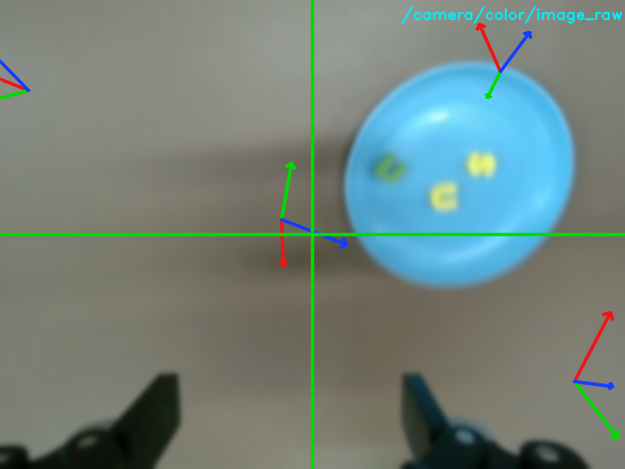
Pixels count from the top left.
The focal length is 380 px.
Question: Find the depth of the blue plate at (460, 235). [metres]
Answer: approximately 0.361 m

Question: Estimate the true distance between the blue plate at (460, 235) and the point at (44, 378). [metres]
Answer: approximately 0.492 m

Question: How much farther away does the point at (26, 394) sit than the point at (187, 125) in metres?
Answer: approximately 0.112 m

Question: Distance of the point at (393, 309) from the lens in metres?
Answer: approximately 0.399 m

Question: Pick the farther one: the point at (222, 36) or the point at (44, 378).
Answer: the point at (44, 378)

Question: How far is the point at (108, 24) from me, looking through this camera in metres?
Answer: approximately 0.309 m

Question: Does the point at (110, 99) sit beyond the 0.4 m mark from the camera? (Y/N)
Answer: N

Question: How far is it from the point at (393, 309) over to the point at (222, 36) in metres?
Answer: approximately 0.302 m

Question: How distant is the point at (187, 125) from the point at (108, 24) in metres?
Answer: approximately 0.098 m

